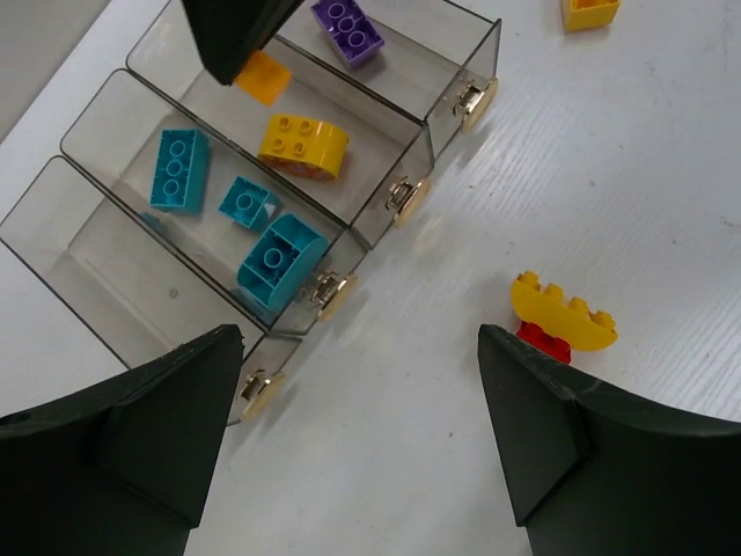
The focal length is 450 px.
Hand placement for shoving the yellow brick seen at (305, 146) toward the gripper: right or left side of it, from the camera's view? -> left
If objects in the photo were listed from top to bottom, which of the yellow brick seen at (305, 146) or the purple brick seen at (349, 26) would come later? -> the yellow brick
